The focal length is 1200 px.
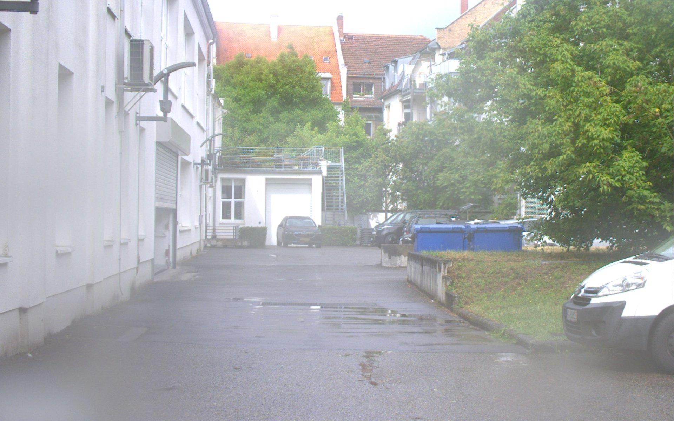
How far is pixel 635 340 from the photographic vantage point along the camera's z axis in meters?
11.9

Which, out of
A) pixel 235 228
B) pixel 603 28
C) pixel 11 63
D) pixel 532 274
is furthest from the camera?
pixel 235 228

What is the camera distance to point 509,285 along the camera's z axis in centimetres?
2053

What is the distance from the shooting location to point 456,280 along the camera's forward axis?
21352mm

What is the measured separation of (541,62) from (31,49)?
1478cm

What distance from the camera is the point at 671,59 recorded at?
2303 cm

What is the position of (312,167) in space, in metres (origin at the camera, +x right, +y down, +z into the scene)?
(-1.35, -2.42, 74.92)

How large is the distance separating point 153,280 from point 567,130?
10.1 metres

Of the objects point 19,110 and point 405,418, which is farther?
point 19,110

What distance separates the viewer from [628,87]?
72.6 ft

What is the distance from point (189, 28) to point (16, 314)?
22198 mm

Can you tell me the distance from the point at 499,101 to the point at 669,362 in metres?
12.6

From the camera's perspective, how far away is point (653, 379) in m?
11.6

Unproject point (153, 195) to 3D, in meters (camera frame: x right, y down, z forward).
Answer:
(-3.85, -0.23, 25.54)

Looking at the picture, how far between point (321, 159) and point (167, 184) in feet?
156

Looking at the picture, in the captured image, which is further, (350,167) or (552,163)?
(350,167)

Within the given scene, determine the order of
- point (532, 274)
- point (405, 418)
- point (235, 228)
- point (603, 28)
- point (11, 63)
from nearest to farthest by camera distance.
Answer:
1. point (405, 418)
2. point (11, 63)
3. point (532, 274)
4. point (603, 28)
5. point (235, 228)

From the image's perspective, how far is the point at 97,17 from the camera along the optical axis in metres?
16.6

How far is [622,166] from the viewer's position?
19809 millimetres

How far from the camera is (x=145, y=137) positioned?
2237 centimetres

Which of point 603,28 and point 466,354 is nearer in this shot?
point 466,354

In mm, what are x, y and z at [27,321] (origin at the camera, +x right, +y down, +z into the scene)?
(-3181, 1190, 12474)

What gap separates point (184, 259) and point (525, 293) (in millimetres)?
16031
